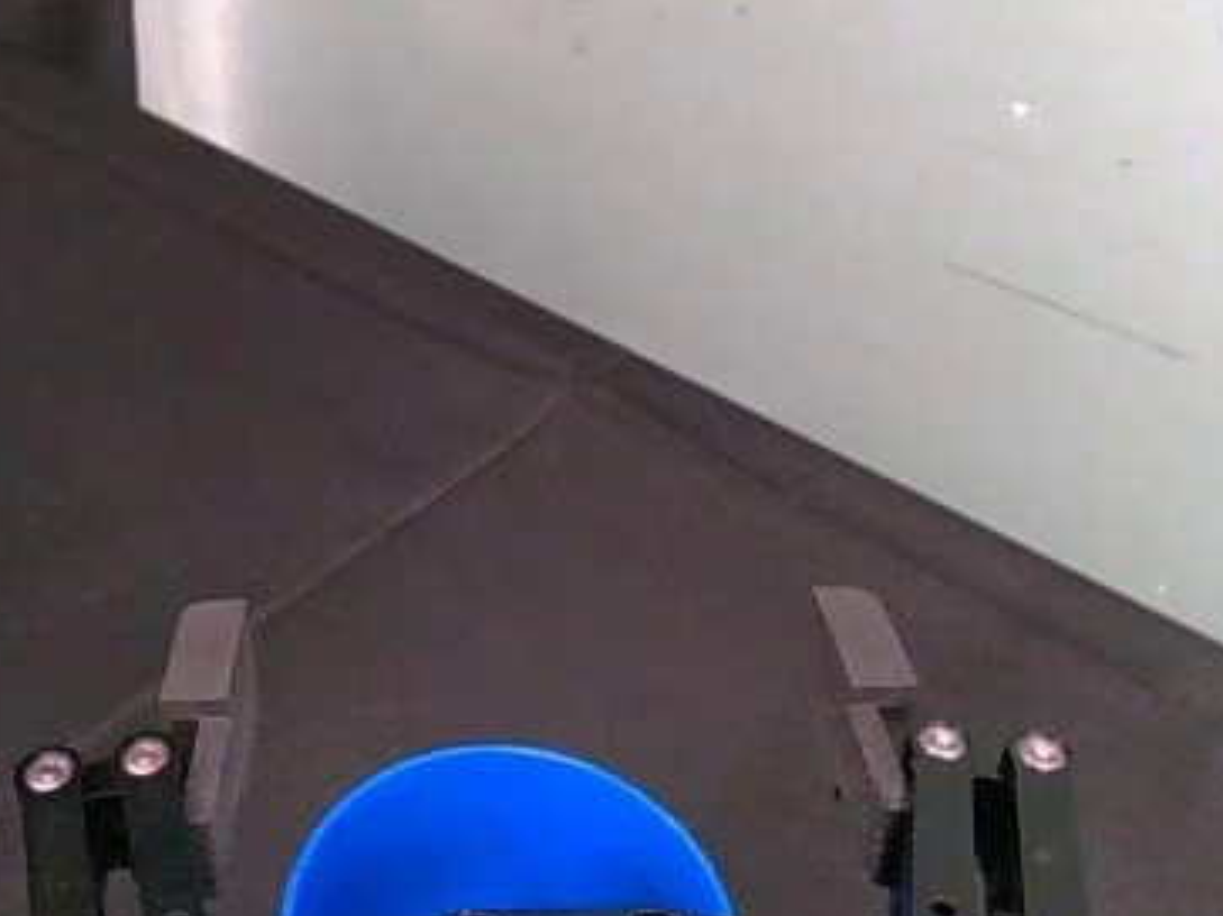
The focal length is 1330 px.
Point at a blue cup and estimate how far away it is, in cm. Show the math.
Pixel: (500, 860)
Edges: (293, 858), (686, 827)
Size in the image = sqrt((686 - 293)^2 + (858 - 827)^2) = 394 px
True size ≈ 5.9 cm
Distance = focal length * true size / size in the image = 1330 * 5.9 / 394 = 19.9 cm
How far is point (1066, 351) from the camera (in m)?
0.652
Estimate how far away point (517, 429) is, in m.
0.453
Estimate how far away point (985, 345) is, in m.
0.680
